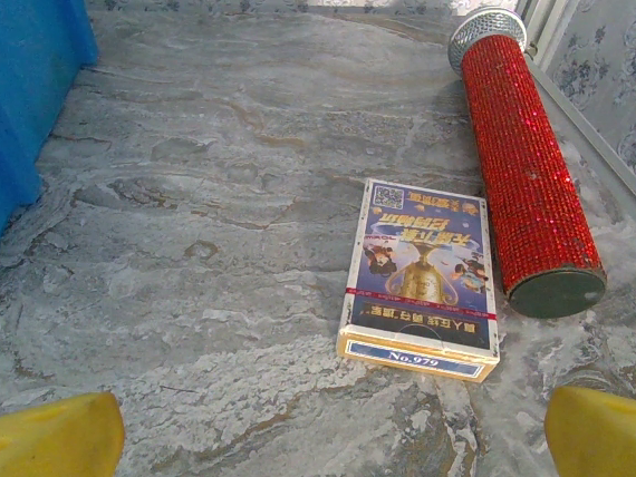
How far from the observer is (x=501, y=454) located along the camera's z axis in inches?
5.94

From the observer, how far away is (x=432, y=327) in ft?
0.533

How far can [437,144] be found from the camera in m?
0.269

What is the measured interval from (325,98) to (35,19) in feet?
0.549

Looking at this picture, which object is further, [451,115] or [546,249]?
[451,115]

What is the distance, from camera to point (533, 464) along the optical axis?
0.489ft

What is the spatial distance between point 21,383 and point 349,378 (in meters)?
0.121

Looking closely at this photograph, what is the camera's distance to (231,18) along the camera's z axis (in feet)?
1.209

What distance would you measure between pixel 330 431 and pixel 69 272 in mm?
132

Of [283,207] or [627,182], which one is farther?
[627,182]

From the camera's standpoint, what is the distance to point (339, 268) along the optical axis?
0.664ft

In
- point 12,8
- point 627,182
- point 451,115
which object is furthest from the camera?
point 627,182

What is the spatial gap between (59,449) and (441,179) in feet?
0.717

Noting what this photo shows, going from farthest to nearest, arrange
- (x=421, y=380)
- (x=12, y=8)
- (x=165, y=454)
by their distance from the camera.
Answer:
(x=12, y=8)
(x=421, y=380)
(x=165, y=454)

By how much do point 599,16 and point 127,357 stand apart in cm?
44.9

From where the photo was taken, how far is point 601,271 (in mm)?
165

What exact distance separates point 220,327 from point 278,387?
3.6 cm

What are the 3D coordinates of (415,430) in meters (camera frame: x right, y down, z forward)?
(0.035, 0.070, 0.155)

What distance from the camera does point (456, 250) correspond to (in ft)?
0.618

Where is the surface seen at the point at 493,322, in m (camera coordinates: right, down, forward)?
(0.068, 0.032, 0.165)

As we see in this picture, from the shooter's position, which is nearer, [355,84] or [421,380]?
[421,380]

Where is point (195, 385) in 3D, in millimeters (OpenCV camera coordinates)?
(-46, 55, 163)

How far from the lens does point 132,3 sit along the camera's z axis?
38.7 centimetres
